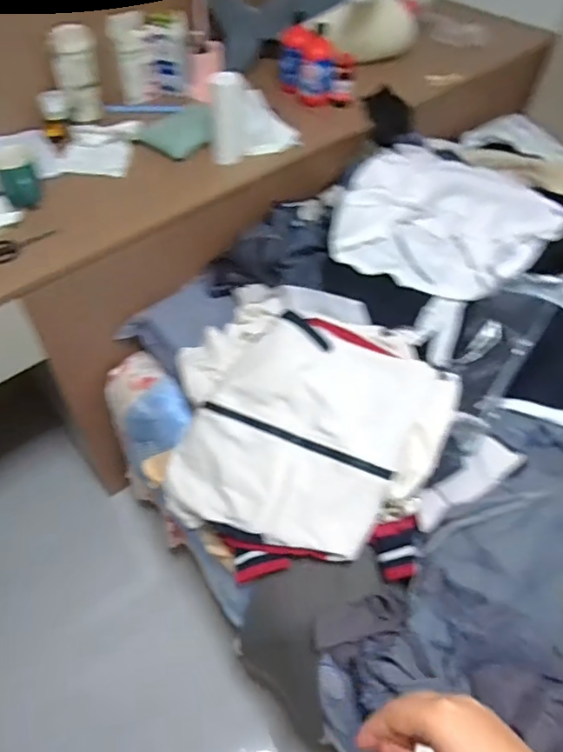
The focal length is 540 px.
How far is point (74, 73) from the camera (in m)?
1.145
